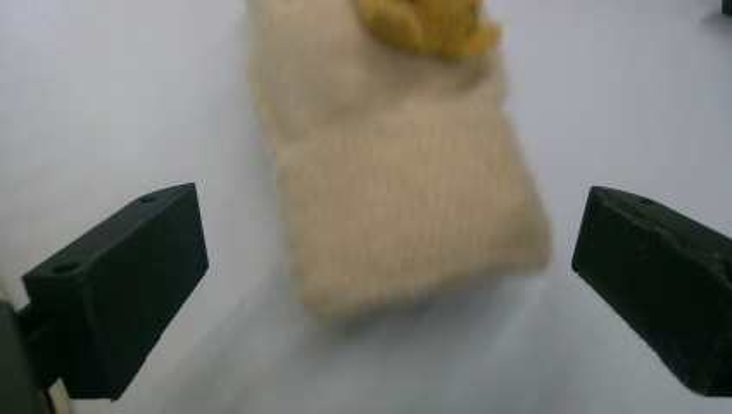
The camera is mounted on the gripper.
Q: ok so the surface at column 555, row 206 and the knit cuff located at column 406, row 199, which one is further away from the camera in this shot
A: The surface at column 555, row 206.
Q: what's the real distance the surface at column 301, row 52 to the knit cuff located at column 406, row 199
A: About 6.1 centimeters.
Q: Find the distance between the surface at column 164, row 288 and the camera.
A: About 7.0 centimeters.
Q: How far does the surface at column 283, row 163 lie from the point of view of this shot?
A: About 11.2 centimeters.
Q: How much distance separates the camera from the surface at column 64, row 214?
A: About 14.0 centimeters.
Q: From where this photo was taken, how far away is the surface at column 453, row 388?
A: About 12.4 centimeters.
